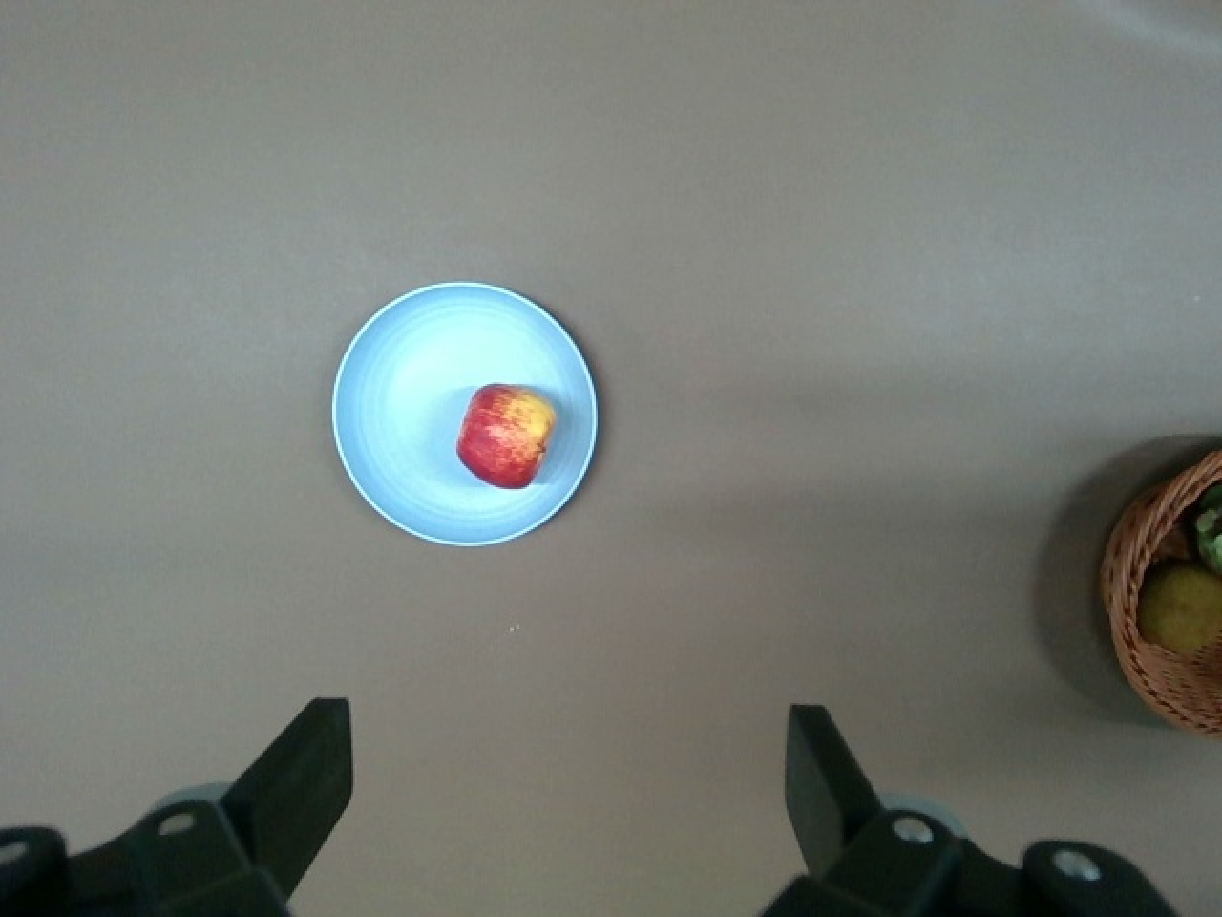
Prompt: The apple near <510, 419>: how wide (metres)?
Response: 0.060 m

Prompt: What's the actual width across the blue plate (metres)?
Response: 0.199 m

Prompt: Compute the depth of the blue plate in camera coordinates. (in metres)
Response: 0.567 m

